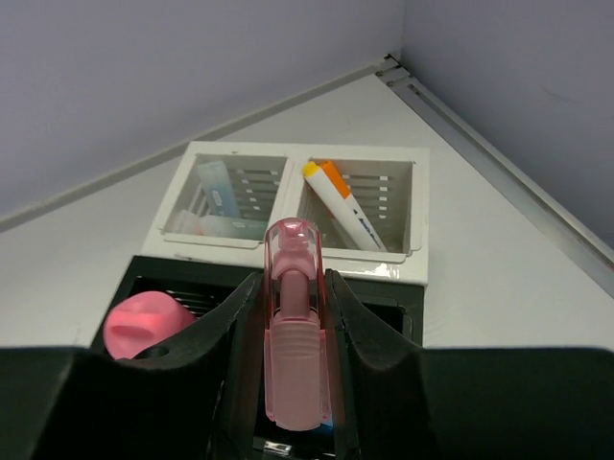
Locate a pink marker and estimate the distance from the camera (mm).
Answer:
(294,326), 133 mm

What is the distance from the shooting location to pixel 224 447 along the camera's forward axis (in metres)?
0.074

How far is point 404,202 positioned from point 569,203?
0.726 ft

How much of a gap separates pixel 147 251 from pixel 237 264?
0.214 feet

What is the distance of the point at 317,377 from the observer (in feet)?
0.445

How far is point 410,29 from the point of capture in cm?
52.8

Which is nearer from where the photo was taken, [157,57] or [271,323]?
[271,323]

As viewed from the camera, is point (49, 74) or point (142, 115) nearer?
point (49, 74)

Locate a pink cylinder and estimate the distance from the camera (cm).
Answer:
(142,326), 19.1 cm

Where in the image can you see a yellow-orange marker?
(341, 203)

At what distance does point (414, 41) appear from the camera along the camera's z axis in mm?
530

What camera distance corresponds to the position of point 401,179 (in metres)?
0.274

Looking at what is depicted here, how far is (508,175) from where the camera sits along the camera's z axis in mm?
415

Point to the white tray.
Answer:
(289, 213)

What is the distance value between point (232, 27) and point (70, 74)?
0.187 meters

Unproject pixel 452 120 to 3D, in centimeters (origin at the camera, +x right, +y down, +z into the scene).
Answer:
(18.0, -14.2, 47.4)

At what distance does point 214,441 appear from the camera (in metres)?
0.068

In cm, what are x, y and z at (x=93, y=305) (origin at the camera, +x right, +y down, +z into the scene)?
(-21.8, 7.3, 38.1)

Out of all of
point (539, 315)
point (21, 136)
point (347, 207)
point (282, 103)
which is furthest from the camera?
point (282, 103)

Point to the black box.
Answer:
[380,311]

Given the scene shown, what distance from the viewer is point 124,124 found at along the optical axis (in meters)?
0.469

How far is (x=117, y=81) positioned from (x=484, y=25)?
1.360 feet
